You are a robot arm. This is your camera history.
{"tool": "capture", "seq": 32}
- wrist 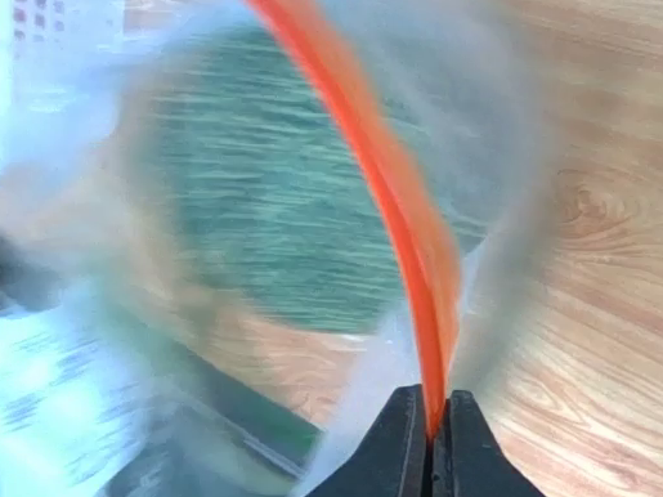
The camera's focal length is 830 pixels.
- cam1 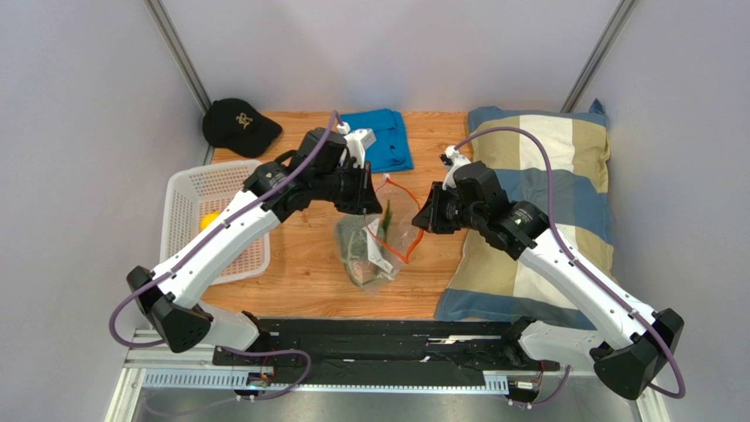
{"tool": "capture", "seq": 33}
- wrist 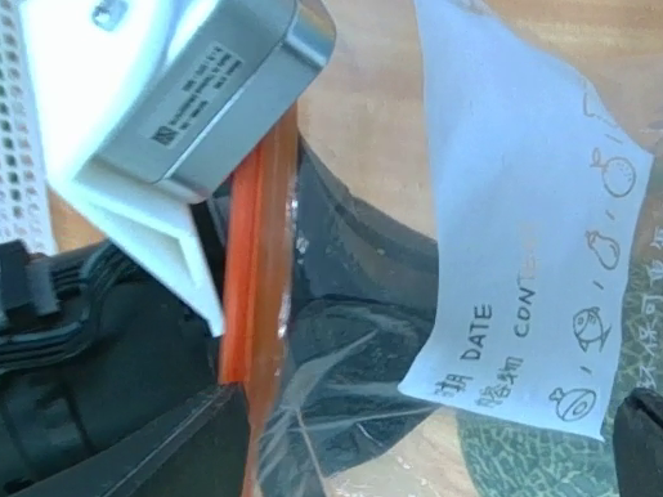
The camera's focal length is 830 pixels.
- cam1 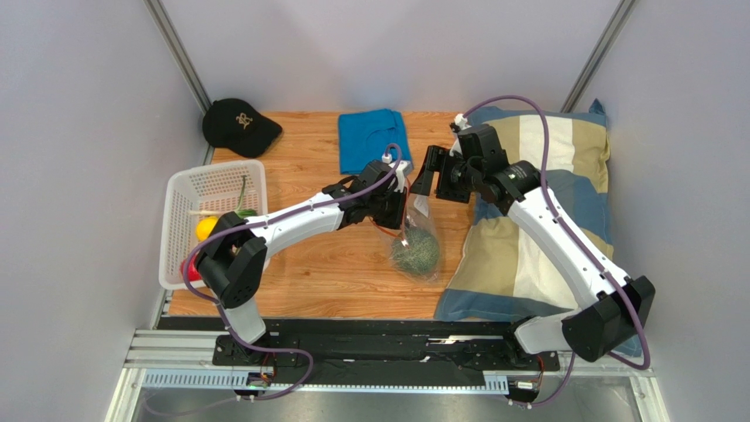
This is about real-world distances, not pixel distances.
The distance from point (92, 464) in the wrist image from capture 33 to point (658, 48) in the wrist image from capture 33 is 30.0 cm.
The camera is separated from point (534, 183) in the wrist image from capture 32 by 37.8 cm.
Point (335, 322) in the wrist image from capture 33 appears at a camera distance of 19.3 cm.
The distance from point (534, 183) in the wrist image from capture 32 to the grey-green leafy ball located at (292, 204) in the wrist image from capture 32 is 13.7 cm.
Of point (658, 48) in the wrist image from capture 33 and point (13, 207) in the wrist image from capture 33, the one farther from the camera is point (13, 207) in the wrist image from capture 33.
